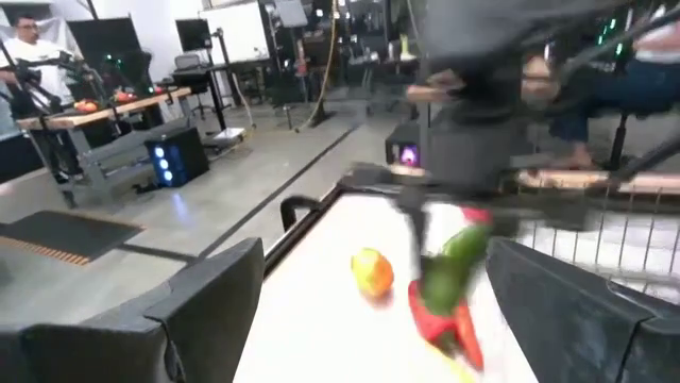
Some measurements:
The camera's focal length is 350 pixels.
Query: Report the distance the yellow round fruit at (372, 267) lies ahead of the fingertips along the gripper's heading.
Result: Around 324 mm.
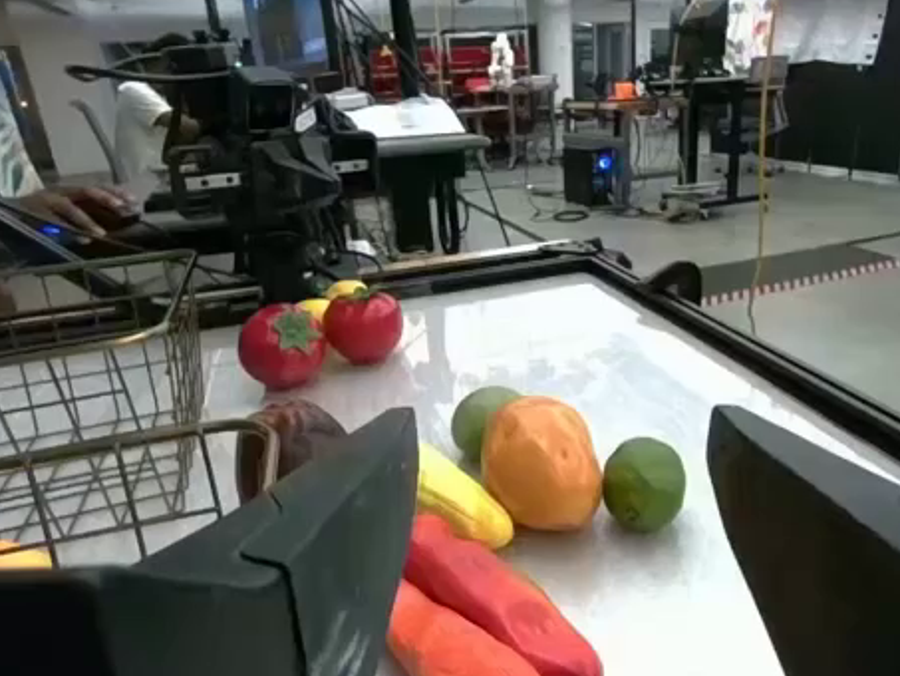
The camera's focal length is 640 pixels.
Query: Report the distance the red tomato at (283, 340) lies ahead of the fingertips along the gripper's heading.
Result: Around 381 mm.
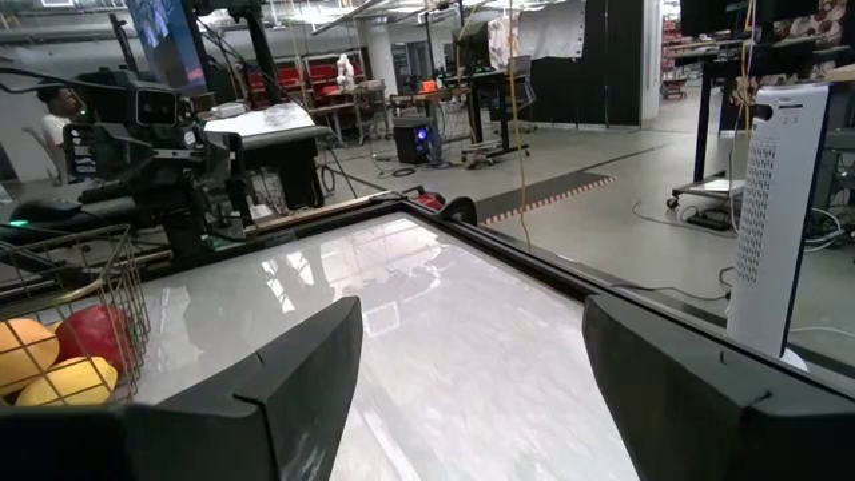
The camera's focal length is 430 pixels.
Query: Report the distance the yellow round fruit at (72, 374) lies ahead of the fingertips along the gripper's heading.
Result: Around 197 mm.
